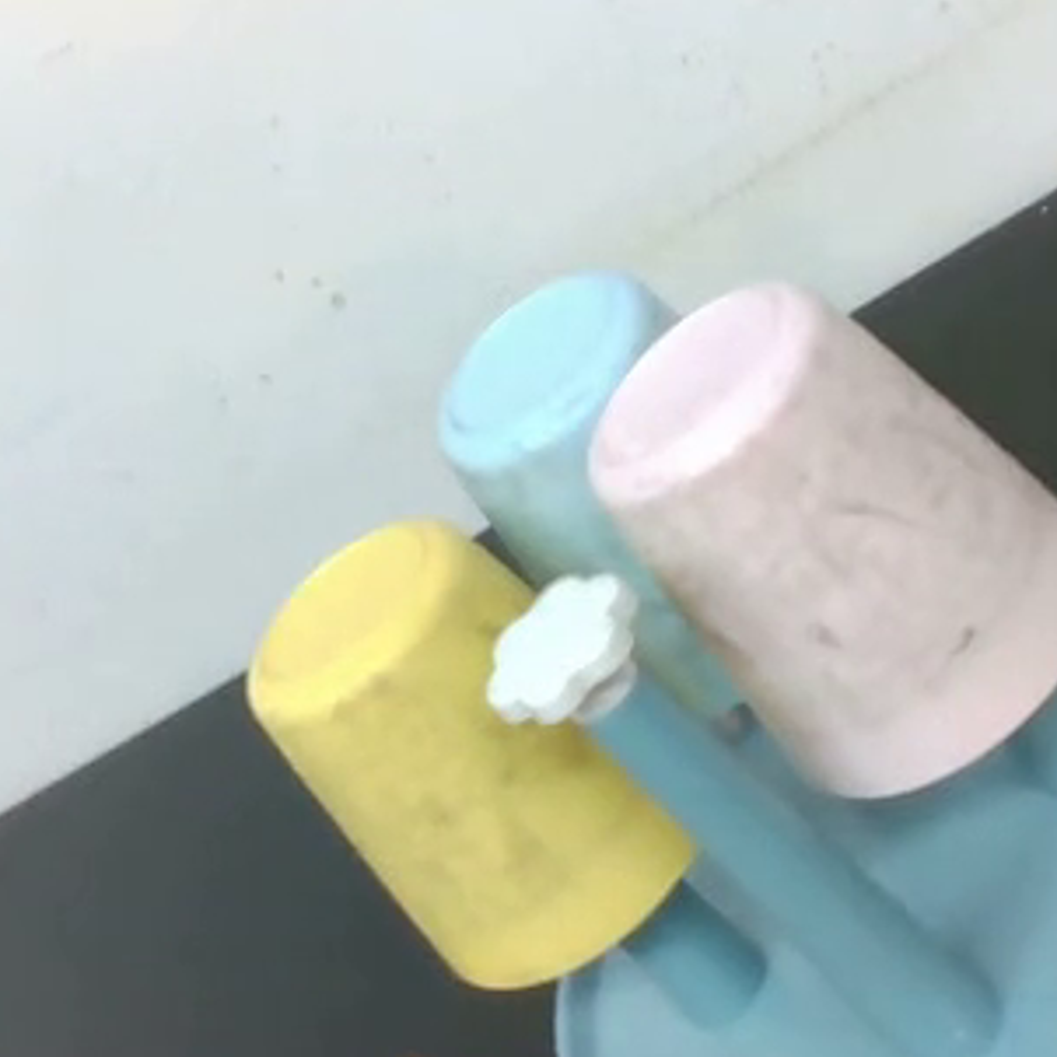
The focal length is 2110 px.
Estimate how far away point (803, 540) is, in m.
0.357
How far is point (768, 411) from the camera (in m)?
0.350
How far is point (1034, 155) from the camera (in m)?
0.576
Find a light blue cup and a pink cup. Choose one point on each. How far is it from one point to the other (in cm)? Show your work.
Light blue cup: at (537, 379), depth ≈ 41.3 cm
Pink cup: at (876, 572), depth ≈ 36.1 cm
Gap in the image plane ≈ 7.0 cm
Depth gap = 41.3 − 36.1 = 5.2 cm
Straight-line distance = √(gap in the image plane² + depth gap²) = √(7.0² + 5.2²) = 8.7 cm
